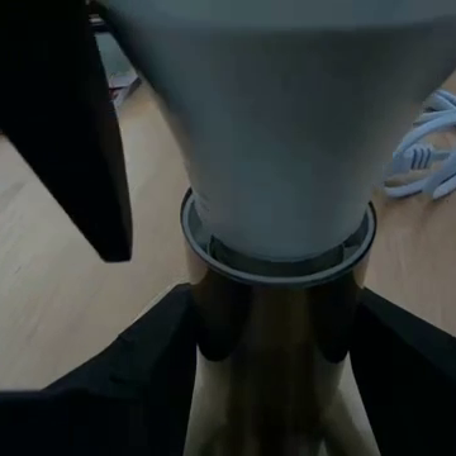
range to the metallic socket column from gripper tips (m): 0.033
